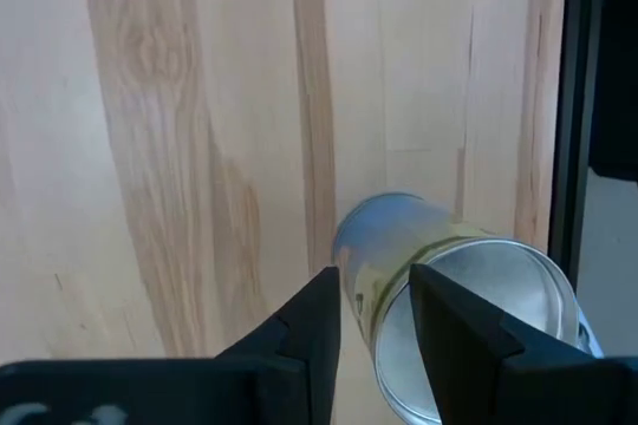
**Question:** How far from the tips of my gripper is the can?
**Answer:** About 3.7 centimeters.

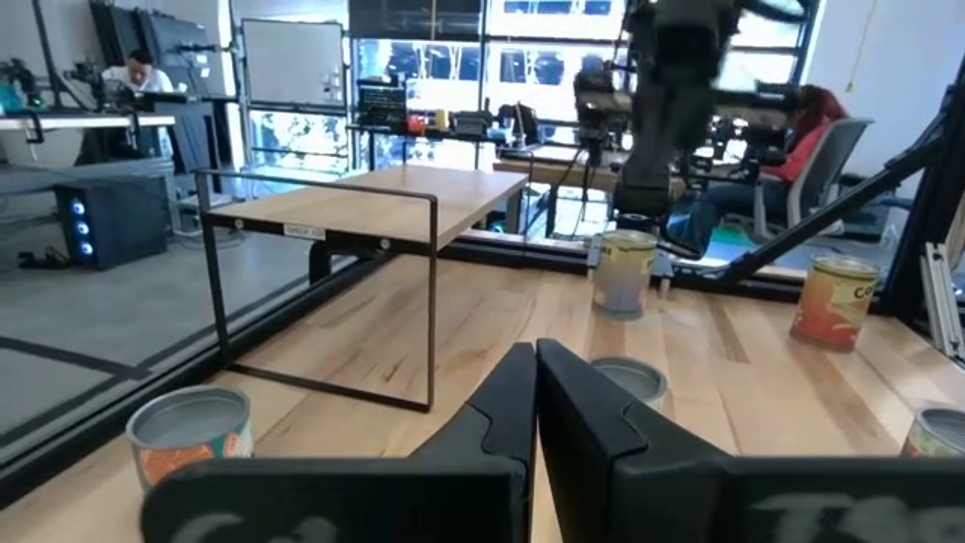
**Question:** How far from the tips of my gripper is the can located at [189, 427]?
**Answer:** About 28.7 centimeters.

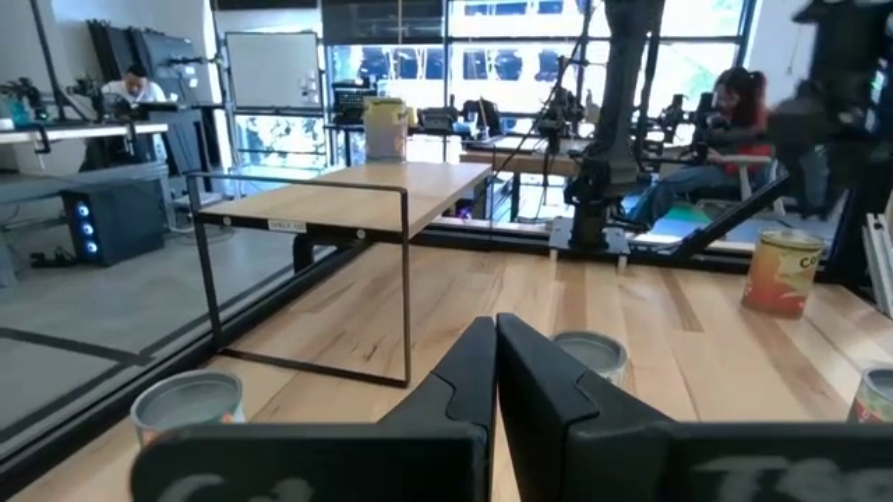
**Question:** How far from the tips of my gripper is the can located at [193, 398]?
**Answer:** About 29.4 centimeters.

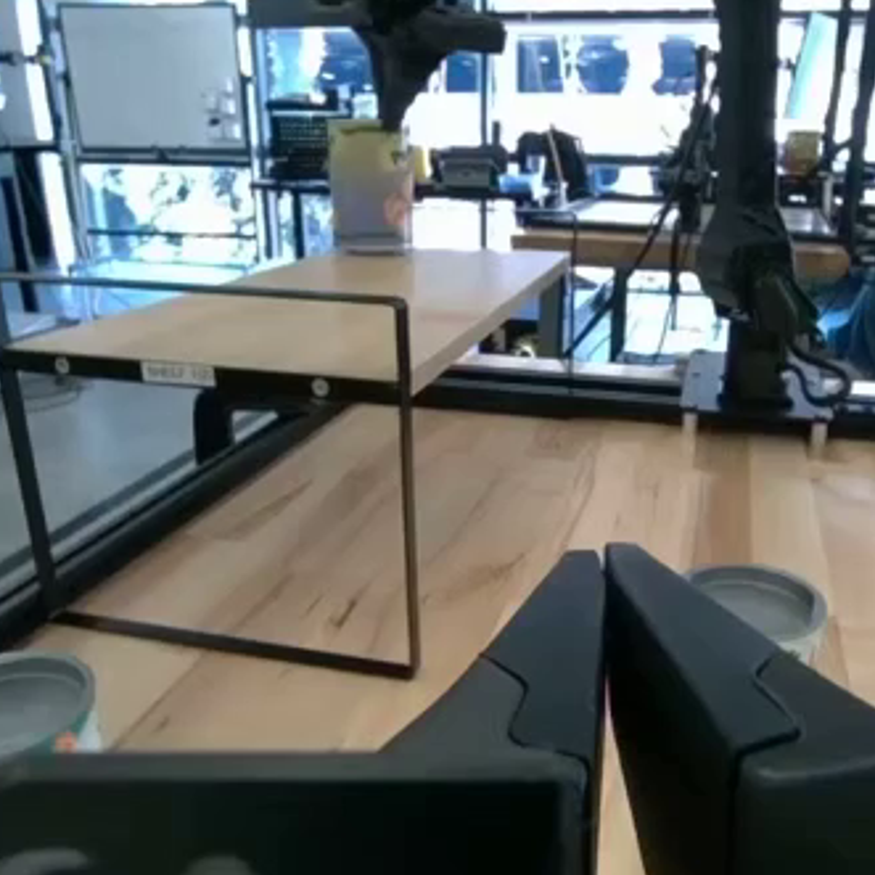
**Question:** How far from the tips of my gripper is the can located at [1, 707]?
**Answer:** About 29.6 centimeters.

